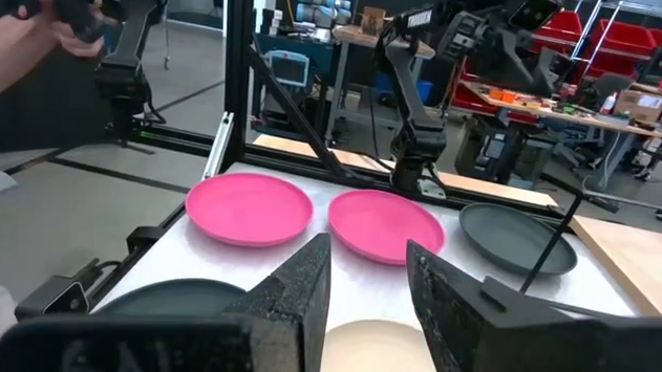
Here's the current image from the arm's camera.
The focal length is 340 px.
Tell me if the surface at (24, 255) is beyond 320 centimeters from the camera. no
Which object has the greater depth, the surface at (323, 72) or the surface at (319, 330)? surface at (323, 72)
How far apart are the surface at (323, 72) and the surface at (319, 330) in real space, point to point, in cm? 250
